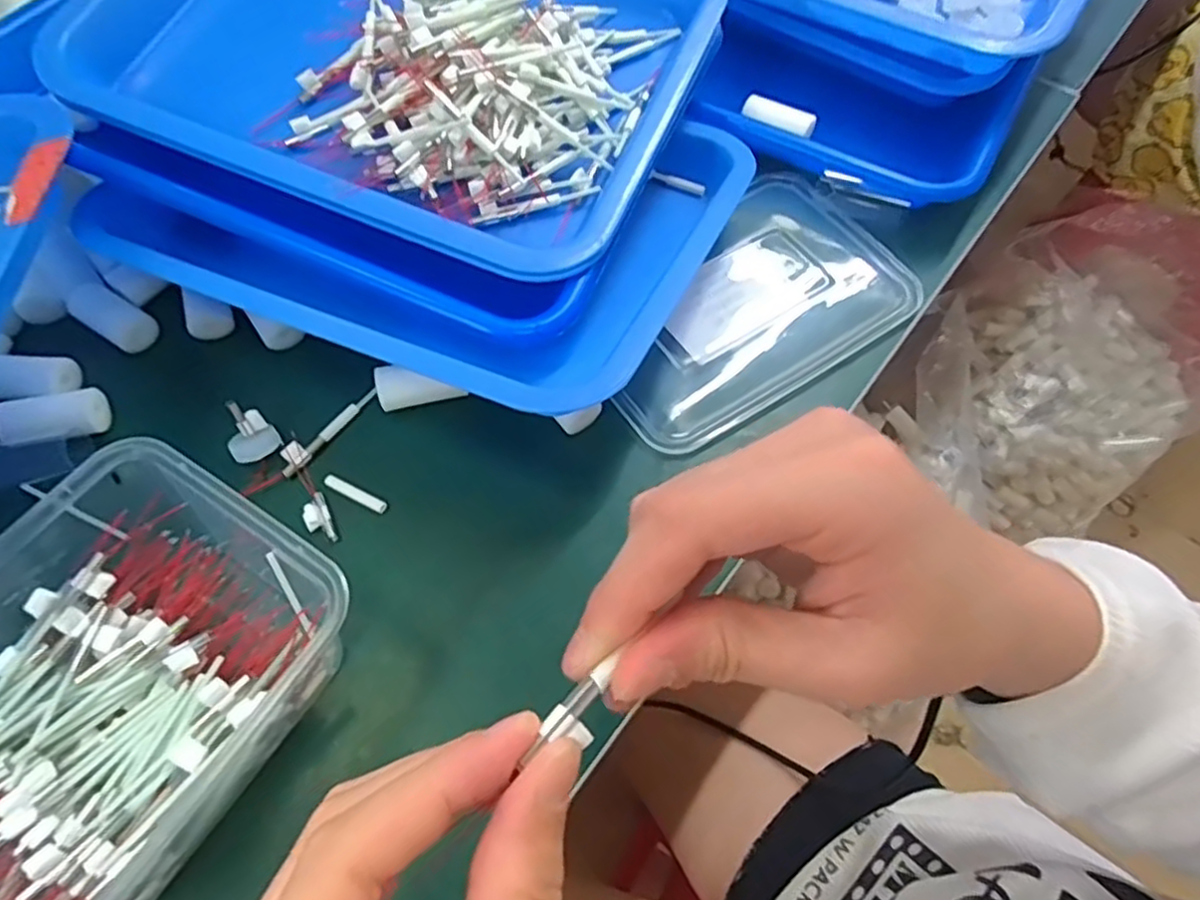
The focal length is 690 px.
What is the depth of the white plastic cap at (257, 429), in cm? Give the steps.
Edge pixels: (235, 402), (236, 462)
Real span ≈ 2.7 cm
Apparent span = √((236 − 235)² + (462 − 402)²) = 60 px
Depth = focal length × real span ÷ apparent span = 690 × 2.7 ÷ 60 = 31.1 cm
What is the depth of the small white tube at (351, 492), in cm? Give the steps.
Edge pixels: (324, 478), (386, 510)
Real span ≈ 3.1 cm
Apparent span = √((386 − 324)² + (510 − 478)²) = 70 px
Depth = focal length × real span ÷ apparent span = 690 × 3.1 ÷ 70 = 30.6 cm
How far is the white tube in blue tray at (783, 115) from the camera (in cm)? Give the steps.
Edge pixels: (743, 103), (814, 128)
Real span ≈ 4.3 cm
Apparent span = √((814 − 743)² + (128 − 103)²) = 75 px
Depth = focal length × real span ÷ apparent span = 690 × 4.3 ÷ 75 = 39.6 cm
